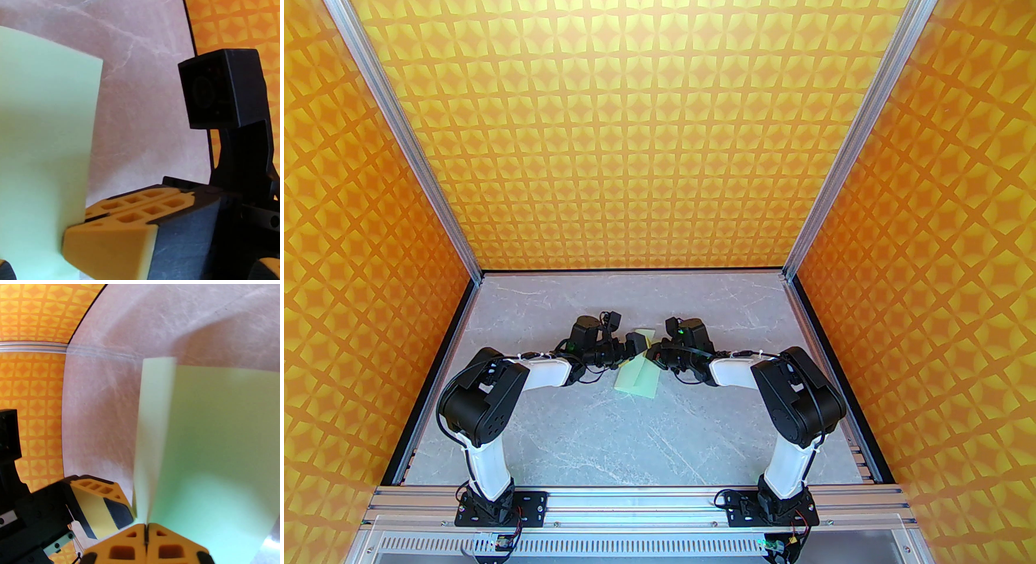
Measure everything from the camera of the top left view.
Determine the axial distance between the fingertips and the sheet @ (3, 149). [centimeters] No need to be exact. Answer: 3 cm
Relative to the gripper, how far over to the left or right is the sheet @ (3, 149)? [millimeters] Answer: left: 42 mm
